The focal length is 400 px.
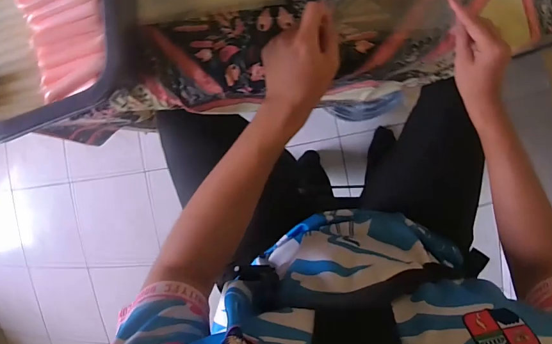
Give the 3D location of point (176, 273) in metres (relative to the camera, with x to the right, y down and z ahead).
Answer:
(-0.107, 0.114, 0.413)

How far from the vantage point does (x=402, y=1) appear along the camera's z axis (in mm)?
438

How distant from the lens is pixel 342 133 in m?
1.16

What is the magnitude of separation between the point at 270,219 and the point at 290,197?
122mm

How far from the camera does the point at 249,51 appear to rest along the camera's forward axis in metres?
0.47

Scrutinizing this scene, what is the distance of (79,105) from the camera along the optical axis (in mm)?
359

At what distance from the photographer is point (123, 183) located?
1241mm

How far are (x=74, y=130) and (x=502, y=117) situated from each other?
26.64 inches

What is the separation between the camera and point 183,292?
391mm

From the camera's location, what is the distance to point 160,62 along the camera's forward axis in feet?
1.57

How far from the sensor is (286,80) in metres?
0.42

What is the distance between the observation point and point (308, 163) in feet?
3.42

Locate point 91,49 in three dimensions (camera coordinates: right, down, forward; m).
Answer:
(-0.199, -0.124, 0.373)

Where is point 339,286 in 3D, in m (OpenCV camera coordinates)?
(0.060, 0.113, 0.370)
